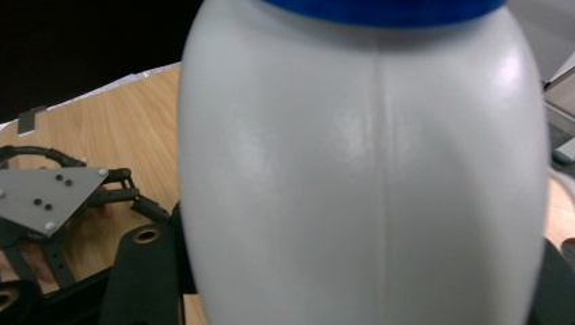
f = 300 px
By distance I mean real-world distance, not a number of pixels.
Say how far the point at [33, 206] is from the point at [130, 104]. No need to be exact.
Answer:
28 cm
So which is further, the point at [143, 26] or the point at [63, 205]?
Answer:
the point at [143, 26]
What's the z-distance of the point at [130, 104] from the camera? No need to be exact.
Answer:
45 cm
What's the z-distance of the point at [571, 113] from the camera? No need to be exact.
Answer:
124 cm
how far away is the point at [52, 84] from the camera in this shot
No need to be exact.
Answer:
101 cm
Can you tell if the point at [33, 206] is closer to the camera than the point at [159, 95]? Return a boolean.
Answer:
true
